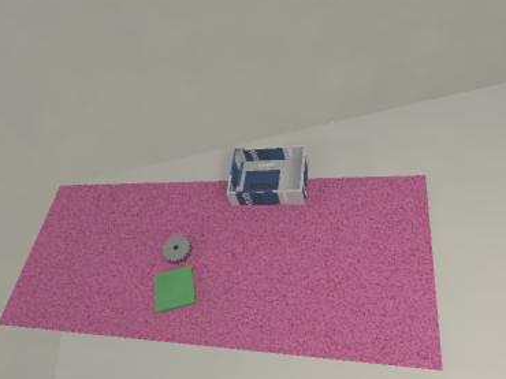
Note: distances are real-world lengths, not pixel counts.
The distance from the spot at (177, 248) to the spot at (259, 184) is 14 cm.
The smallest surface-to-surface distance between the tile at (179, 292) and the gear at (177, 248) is 1 cm.
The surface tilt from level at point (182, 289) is 0 degrees.
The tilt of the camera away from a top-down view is 38 degrees.
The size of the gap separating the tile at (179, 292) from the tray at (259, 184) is 10 cm.
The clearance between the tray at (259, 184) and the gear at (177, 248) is 8 cm.
